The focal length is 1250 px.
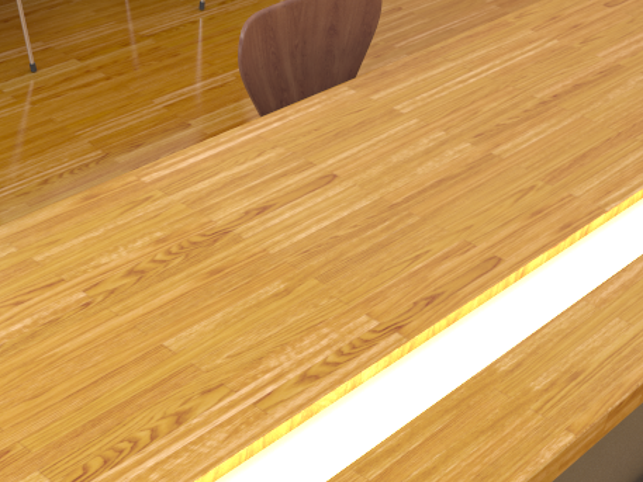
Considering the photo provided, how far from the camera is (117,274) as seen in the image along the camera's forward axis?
1.58m

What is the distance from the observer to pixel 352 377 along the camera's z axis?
147 cm

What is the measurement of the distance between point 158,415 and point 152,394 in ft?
0.12

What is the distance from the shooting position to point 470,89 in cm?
220

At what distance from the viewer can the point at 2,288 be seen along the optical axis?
152 centimetres

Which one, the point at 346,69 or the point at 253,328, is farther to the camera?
the point at 346,69

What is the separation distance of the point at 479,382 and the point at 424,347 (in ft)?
0.35

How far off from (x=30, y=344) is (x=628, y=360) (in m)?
0.73

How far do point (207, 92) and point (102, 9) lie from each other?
62 centimetres

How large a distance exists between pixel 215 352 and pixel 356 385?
0.57 ft

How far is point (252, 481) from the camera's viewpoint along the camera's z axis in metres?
1.32

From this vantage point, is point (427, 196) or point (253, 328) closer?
point (253, 328)

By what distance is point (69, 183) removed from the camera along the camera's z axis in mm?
2957

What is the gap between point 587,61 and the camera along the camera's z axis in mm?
2375

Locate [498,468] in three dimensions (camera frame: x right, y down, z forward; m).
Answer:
(0.19, 0.25, 1.37)

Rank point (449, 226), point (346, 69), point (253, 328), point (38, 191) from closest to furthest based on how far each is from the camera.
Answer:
1. point (253, 328)
2. point (449, 226)
3. point (346, 69)
4. point (38, 191)

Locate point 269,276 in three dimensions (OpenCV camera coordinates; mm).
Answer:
(-68, 46, 1629)

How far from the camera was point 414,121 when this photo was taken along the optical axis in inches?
81.6

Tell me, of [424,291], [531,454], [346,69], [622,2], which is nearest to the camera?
[531,454]

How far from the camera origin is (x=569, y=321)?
1.63 meters

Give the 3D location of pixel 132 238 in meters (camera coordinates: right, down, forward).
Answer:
(-0.25, 0.00, 1.66)

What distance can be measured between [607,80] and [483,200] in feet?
1.82

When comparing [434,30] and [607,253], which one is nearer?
[607,253]
